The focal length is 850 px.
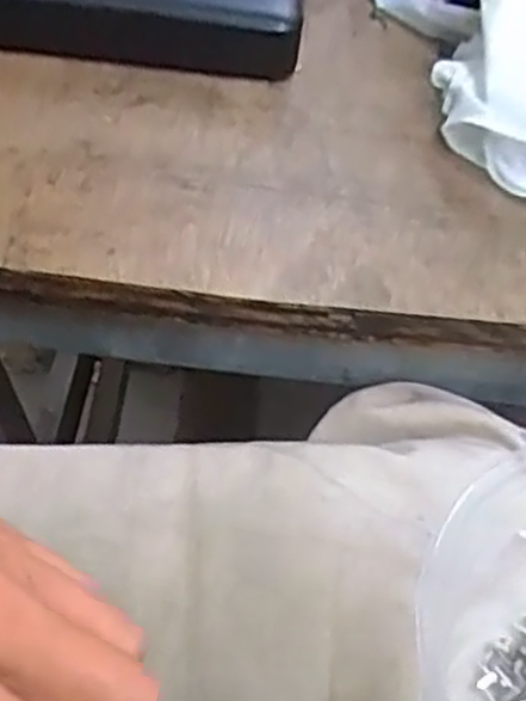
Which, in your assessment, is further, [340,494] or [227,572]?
[340,494]

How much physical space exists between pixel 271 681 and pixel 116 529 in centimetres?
6.6

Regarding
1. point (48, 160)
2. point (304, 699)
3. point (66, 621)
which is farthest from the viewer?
point (48, 160)

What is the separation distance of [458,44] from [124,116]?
137 mm

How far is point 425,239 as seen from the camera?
30.7 cm

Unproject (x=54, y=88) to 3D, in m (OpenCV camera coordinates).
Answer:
(-0.081, -0.099, 0.354)

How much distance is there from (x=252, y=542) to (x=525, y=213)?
161mm

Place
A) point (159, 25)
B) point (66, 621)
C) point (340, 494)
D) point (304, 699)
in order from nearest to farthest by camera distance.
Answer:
point (66, 621)
point (304, 699)
point (340, 494)
point (159, 25)

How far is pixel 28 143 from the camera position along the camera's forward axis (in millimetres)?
325

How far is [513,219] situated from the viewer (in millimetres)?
323

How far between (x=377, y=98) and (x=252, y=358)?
0.379 ft

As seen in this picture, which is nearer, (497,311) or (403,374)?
(497,311)

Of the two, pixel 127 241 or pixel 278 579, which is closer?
pixel 278 579

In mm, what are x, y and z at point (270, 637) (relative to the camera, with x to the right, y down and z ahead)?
(2, 80, 230)

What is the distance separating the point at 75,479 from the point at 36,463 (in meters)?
0.014

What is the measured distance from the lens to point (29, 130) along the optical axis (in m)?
0.332

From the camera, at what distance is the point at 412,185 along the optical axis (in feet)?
1.065

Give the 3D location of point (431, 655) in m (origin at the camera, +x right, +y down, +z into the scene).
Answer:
(0.048, 0.087, 0.234)

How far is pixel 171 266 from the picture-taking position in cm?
28.7

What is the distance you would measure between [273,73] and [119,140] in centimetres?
7.2

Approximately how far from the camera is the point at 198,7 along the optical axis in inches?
13.94

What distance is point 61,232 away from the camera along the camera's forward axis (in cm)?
29.2

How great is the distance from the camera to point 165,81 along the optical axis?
357mm
